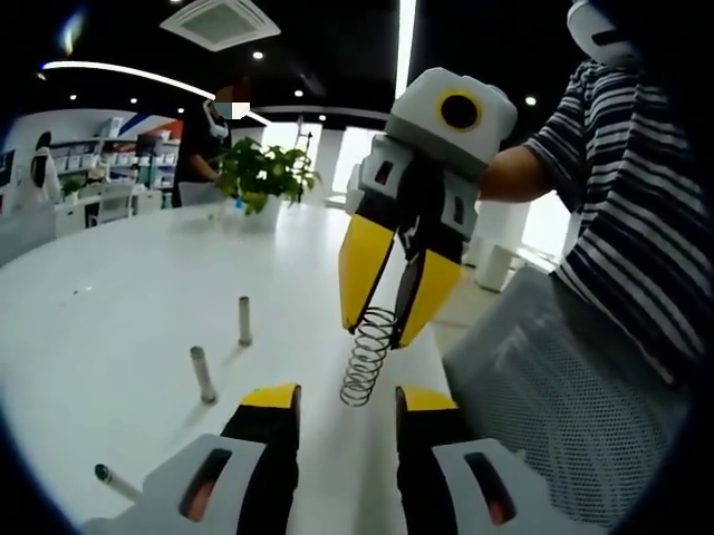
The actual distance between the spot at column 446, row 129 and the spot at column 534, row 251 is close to 433.2 cm.
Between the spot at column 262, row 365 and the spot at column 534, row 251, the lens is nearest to the spot at column 262, row 365.
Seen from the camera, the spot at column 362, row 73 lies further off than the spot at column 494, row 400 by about 241.6 cm.
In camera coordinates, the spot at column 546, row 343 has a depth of 18.2 cm.
